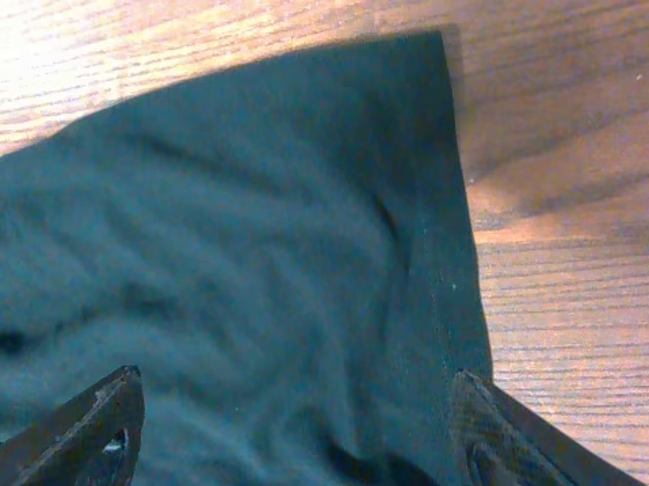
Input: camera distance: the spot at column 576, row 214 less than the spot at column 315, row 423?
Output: yep
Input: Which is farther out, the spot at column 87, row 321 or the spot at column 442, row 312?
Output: the spot at column 87, row 321
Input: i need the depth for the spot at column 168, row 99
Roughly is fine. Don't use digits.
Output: nine inches
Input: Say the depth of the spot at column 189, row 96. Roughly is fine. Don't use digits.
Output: nine inches
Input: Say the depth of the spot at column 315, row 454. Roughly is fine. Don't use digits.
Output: eight inches
